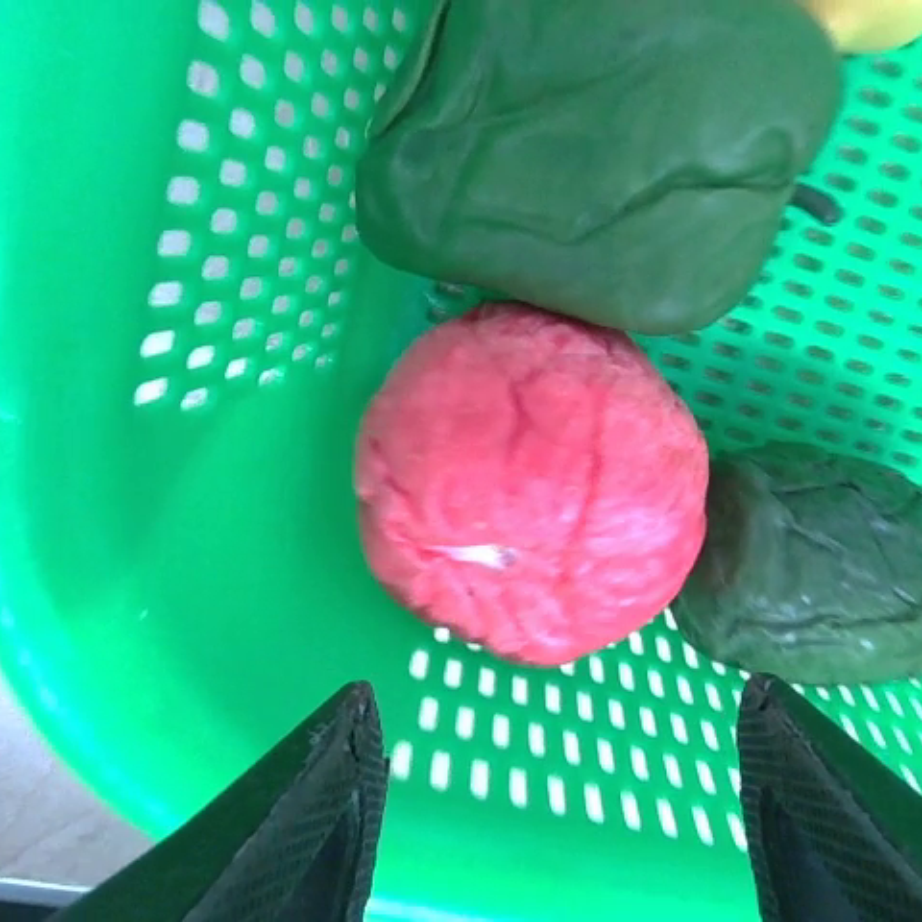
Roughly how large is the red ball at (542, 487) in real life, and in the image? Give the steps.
Actual size ≈ 6.6 cm
Edges: (370, 409), (695, 557)
Size in pixels = √((695 − 370)² + (557 − 409)²) = 357 px
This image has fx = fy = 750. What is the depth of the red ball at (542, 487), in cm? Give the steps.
Depth = focal length × actual size / size in pixels = 750 × 6.6 / 357 = 13.9 cm
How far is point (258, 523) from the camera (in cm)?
14.5
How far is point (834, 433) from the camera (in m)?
0.20
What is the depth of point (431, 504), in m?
0.13
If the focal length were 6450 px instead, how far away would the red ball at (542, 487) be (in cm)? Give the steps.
Depth = focal length × actual size / size in pixels = 6450 × 6.6 / 357 = 119.2 cm
